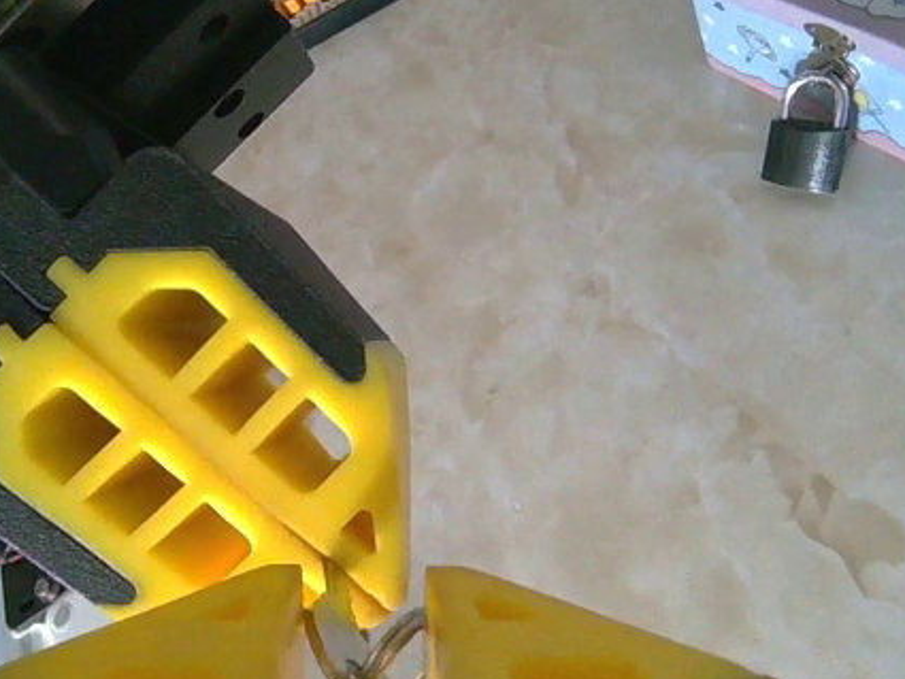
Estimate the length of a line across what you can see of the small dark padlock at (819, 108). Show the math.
Physical span ≈ 6.4 cm
Edges: (794, 187), (841, 39)
Span in the image = √((841 − 794)² + (187 − 39)²) = 155 px
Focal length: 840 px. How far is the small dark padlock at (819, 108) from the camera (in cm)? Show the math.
Distance from the camera = focal length × physical span ÷ span in the image = 840 × 6.4 ÷ 155 = 34.7 cm
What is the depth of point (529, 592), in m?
0.082
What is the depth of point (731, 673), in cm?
6.7
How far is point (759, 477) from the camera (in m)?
0.329
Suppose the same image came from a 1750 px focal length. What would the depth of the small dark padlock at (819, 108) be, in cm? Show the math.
Distance from the camera = focal length × physical span ÷ span in the image = 1750 × 6.4 ÷ 155 = 72.3 cm
